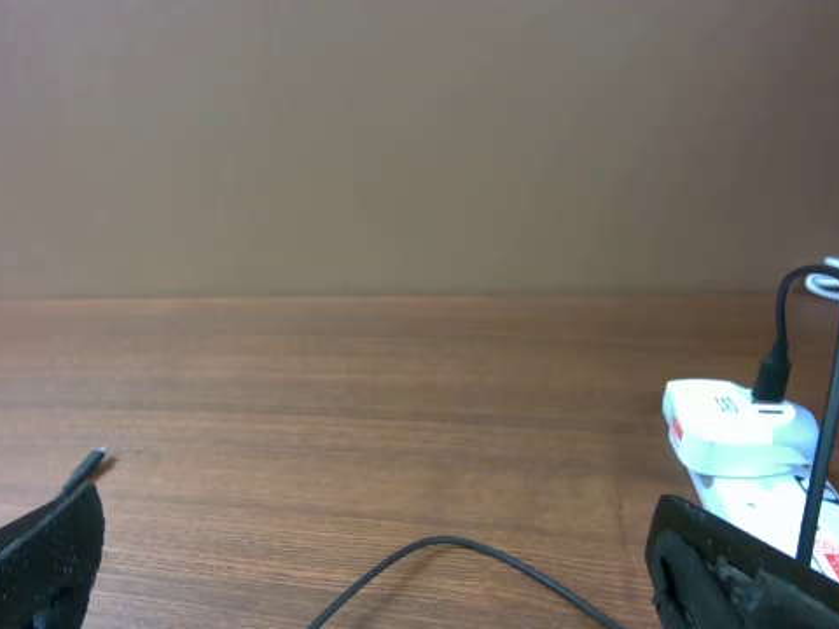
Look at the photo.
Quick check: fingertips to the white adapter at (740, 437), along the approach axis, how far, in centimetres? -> 17.7
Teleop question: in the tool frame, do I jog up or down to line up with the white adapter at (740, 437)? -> down
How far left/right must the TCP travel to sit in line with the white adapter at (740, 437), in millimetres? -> right 195
